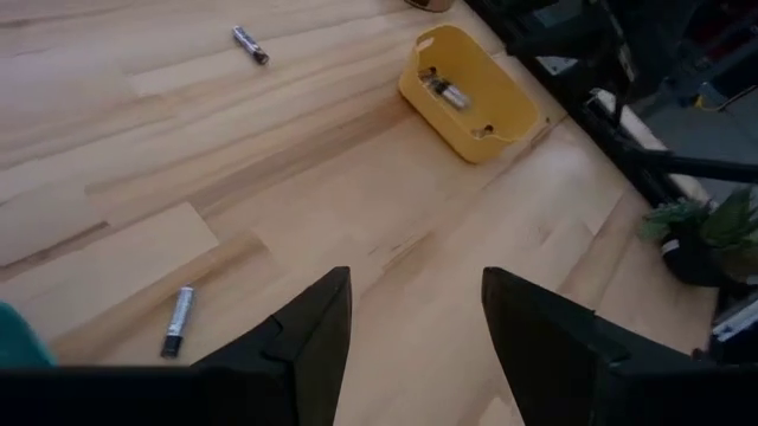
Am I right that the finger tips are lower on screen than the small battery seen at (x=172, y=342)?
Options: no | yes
no
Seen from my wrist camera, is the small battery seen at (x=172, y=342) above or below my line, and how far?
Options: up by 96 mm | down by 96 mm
down by 96 mm
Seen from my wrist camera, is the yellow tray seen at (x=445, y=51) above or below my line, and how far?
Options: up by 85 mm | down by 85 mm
up by 85 mm
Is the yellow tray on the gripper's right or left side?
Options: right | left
right
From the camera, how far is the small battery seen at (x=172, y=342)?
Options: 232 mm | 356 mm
232 mm
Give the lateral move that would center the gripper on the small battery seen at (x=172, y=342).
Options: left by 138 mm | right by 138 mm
left by 138 mm
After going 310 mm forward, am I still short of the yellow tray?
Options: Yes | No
Yes
